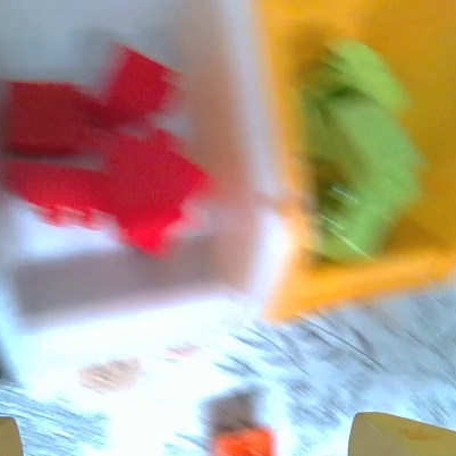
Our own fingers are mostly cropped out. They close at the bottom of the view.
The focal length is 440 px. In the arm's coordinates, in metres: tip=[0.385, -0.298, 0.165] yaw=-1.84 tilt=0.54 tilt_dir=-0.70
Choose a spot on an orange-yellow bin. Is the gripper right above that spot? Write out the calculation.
Orange-yellow bin: at (439, 45)
Where the gripper would land: (125, 356)
Offset right in the image ≈ 0.155 m
Offset up in the image ≈ 0.149 m
Image right, in the arm's axes = (cos(yaw), sin(yaw)) = (cos(-1.84), sin(-1.84)) = (-0.266, -0.964)
Image up, in the arm's axes = (-sin(yaw), cos(yaw)) = (0.964, -0.266)
Move = offset right × image right + offset up × image up = 0.155 × (-0.266, -0.964) + 0.149 × (0.964, -0.266) = (0.102, -0.189) m
Target = tip + move = (0.385, -0.298) + (0.102, -0.189) = (0.487, -0.487) m
Length of the move = √(0.102² + (-0.189)²) = 0.215 m
Lined up (within 0.02 m)? 0.215 ≥ 0.02, so no
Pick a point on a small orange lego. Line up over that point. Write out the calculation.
Small orange lego: at (245, 453)
Where the gripper would land: (125, 356)
Offset right in the image ≈ 0.063 m
Offset up in the image ≈ -0.056 m
Image right, in the arm's axes = (cos(yaw), sin(yaw)) = (cos(-1.84), sin(-1.84)) = (-0.266, -0.964)
Image up, in the arm's axes = (-sin(yaw), cos(yaw)) = (0.964, -0.266)
Move = offset right × image right + offset up × image up = 0.063 × (-0.266, -0.964) + (-0.056) × (0.964, -0.266) = (-0.071, -0.046) m
Target = tip + move = (0.385, -0.298) + (-0.071, -0.046) = (0.314, -0.344) m
Length of the move = √((-0.071)² + (-0.046)²) = 0.085 m
Lined up already (within 0.02 m)? 0.085 ≥ 0.02, so no
